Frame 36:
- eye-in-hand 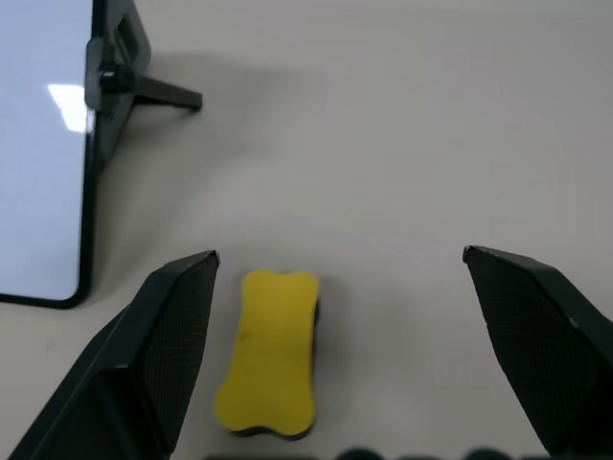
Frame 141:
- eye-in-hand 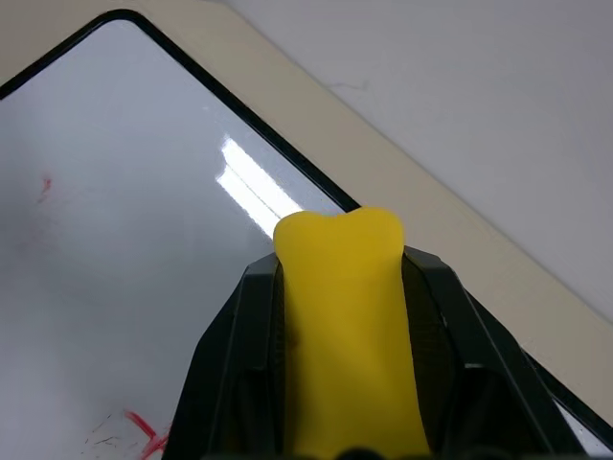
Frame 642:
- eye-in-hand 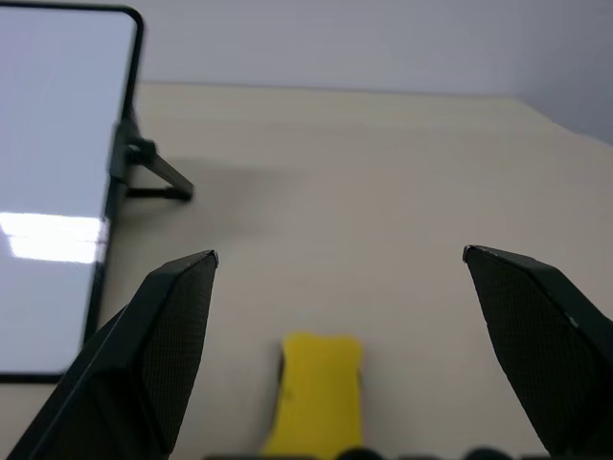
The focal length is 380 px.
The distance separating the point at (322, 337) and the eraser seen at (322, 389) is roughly 1.1 in.
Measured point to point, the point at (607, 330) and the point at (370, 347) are 5.8 in apart.
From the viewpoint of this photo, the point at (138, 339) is 2.4 in away.
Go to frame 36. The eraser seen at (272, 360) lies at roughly 5.9 in from the camera.
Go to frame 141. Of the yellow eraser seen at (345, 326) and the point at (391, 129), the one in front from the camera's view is the yellow eraser seen at (345, 326).
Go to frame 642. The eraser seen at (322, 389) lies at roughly 6.8 in from the camera.
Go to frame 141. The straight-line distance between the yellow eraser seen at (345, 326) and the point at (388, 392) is 0.6 in.
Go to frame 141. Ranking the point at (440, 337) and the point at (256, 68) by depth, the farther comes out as the point at (256, 68).
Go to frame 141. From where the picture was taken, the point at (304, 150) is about 5.4 in away.
